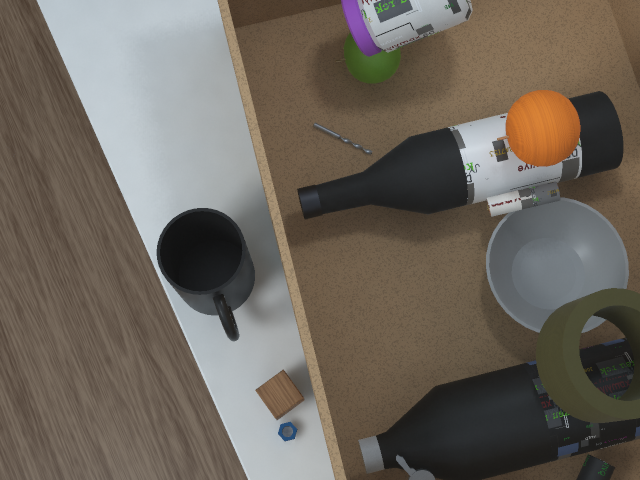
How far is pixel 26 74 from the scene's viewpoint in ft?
6.087

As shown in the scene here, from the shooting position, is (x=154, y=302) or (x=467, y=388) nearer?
(x=467, y=388)

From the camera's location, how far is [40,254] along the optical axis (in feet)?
5.808

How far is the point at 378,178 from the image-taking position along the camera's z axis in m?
0.882

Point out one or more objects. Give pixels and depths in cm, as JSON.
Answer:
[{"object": "bottle", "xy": [503, 421], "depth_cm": 80.0}, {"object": "bowl", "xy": [553, 260], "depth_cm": 91.8}]

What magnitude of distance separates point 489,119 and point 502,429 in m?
0.287

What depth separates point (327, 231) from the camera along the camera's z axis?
930 mm

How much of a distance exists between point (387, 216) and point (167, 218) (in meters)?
0.216

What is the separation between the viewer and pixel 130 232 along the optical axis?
1.779 m

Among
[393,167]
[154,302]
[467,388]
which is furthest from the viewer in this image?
[154,302]

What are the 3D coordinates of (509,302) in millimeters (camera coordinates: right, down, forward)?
(177, 58, 892)

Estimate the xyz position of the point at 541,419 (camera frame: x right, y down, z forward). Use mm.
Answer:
(186, 151, 801)

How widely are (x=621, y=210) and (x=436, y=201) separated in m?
0.196

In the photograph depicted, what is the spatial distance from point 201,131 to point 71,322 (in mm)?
888

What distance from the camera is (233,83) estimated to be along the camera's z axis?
3.186ft

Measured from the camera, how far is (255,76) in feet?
3.181

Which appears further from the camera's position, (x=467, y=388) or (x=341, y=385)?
(x=341, y=385)

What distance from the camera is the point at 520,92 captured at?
0.963 meters
